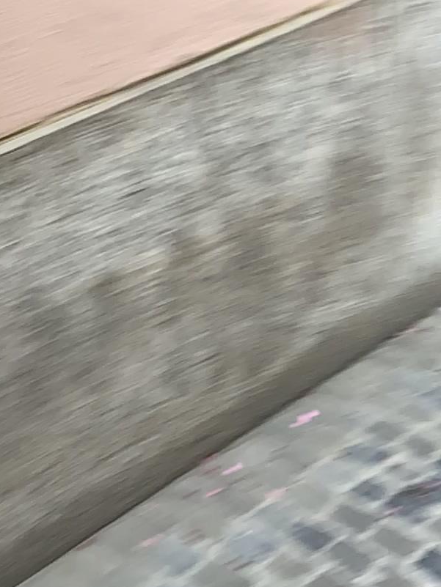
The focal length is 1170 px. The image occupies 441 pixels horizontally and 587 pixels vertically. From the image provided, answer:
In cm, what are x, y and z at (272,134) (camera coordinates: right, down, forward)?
(11, -35, 254)

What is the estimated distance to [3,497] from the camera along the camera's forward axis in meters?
2.19

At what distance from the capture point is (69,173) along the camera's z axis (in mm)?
2100

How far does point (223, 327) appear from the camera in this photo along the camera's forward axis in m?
2.57

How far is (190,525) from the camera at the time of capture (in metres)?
2.42

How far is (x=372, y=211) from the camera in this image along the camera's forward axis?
2.89m

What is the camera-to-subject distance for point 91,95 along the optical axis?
2.07 meters

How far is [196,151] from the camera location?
236 cm

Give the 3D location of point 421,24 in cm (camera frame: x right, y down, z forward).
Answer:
(51, -68, 288)

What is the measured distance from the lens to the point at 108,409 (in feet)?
7.72

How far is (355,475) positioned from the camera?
8.38ft
